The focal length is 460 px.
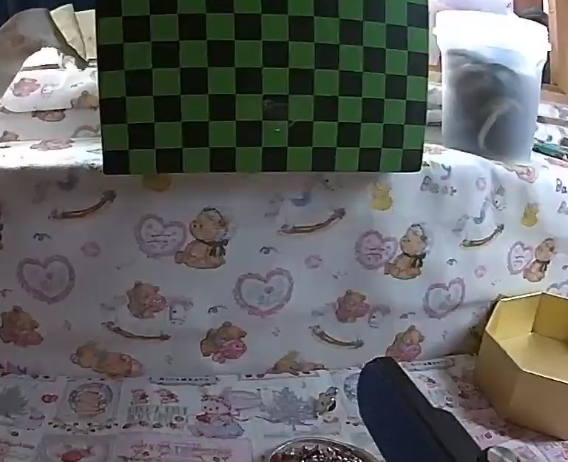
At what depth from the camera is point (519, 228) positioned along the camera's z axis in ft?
1.027

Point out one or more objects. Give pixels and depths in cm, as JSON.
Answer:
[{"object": "green-and-black checkered box", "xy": [262, 50], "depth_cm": 21.0}]

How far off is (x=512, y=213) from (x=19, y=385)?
0.364 meters

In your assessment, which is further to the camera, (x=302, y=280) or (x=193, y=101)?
(x=302, y=280)

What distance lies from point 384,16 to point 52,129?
256 millimetres

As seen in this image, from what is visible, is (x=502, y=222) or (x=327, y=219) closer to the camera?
(x=327, y=219)

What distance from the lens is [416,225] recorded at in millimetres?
290

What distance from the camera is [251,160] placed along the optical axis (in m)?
0.229

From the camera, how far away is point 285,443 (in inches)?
9.38

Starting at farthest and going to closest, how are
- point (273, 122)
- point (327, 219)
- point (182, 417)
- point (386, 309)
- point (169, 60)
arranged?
point (386, 309) → point (327, 219) → point (182, 417) → point (273, 122) → point (169, 60)

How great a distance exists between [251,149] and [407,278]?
0.474 feet

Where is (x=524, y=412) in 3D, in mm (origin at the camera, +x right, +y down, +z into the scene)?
(164, 113, 250)

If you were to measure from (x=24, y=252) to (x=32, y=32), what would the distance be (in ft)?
0.427

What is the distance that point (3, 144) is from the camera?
0.287 m

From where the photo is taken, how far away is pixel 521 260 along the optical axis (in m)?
0.325

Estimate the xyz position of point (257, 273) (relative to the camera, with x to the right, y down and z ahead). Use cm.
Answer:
(-1.6, 2.6, 27.5)

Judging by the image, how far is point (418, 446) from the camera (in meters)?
0.082

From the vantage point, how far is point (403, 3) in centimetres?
21.6
